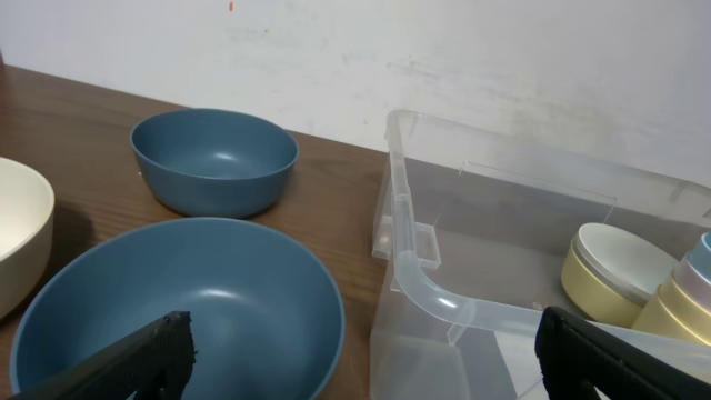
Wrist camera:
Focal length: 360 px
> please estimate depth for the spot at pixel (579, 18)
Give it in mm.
About 503 millimeters
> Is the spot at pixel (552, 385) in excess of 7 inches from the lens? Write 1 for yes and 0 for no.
0
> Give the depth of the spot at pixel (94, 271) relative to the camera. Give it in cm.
About 22.5 centimeters
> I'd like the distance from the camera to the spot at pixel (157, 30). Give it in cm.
About 53.6 centimeters
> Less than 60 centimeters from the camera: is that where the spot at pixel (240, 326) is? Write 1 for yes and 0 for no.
1
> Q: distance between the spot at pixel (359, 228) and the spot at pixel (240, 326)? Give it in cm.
About 18.4 centimeters
